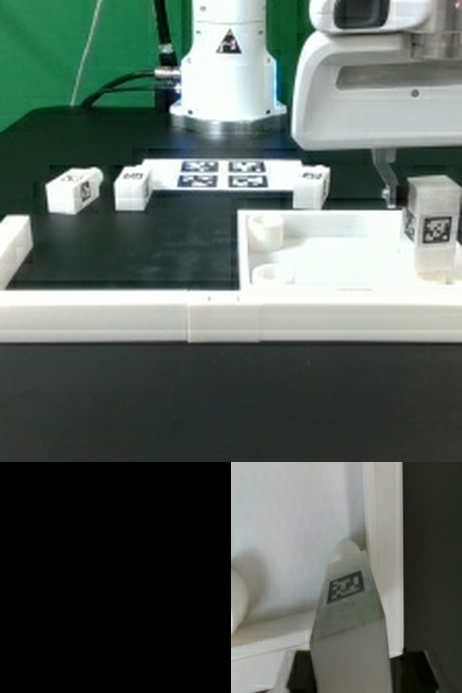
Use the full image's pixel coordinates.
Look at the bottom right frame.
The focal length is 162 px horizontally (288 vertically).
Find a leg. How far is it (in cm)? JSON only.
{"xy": [350, 617], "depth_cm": 7.3}
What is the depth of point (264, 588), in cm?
16.1
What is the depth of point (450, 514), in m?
0.162
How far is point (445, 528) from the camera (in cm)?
16.4
